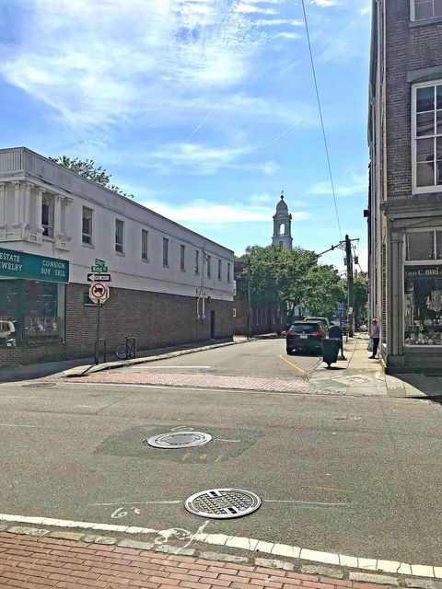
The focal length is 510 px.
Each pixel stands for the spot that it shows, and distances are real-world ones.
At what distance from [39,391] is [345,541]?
1001 cm

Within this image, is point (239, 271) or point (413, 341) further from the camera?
point (239, 271)

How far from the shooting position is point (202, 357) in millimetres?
23250

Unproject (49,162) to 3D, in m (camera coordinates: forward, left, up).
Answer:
(19.28, 6.43, 4.95)

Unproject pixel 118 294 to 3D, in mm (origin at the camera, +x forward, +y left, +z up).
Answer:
(24125, 4811, 22)

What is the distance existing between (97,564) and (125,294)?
70.3ft

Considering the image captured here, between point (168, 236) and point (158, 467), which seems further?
point (168, 236)

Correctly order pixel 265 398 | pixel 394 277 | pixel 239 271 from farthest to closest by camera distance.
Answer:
pixel 239 271
pixel 394 277
pixel 265 398

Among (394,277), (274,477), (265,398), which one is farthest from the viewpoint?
(394,277)

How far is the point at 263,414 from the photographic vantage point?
938cm

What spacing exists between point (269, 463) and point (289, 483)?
749mm

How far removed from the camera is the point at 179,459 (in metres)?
6.40

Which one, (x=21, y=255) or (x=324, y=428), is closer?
(x=324, y=428)

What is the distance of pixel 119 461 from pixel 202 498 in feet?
5.47

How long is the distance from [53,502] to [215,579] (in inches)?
85.6

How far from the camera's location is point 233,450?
6.80 m

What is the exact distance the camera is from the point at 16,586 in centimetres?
353

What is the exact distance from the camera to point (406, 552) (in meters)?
3.96

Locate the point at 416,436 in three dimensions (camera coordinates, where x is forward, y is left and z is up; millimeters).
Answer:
(7641, -2904, -2111)

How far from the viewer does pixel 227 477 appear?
224 inches

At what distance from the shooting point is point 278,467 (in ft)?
19.9

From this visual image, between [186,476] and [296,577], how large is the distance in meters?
2.35

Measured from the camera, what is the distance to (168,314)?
1174 inches
